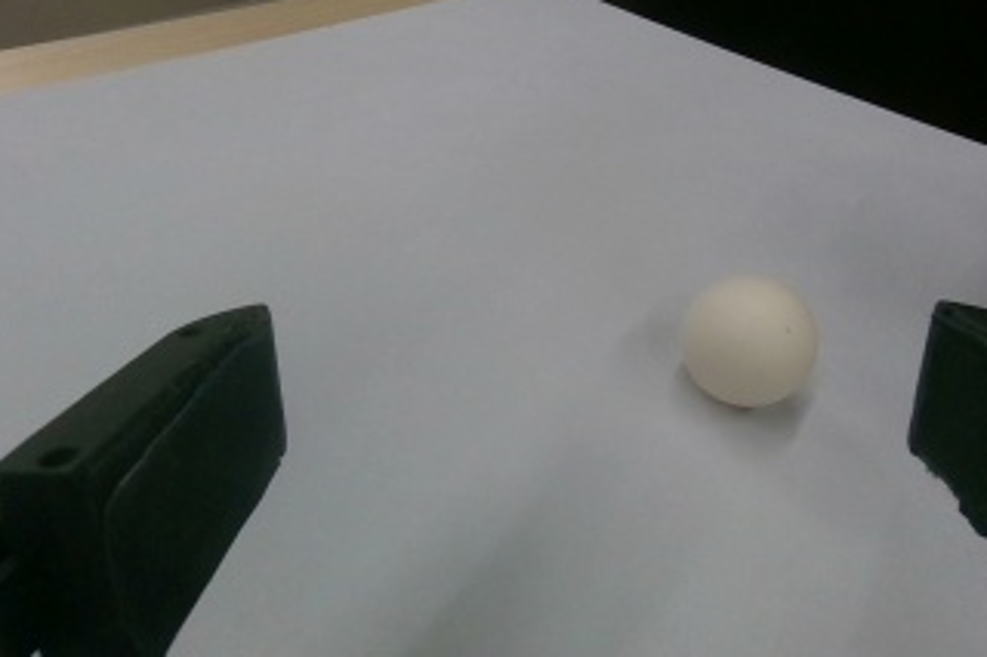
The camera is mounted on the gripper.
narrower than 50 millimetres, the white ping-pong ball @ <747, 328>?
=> Yes.
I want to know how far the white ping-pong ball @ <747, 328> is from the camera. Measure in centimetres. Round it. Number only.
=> 19
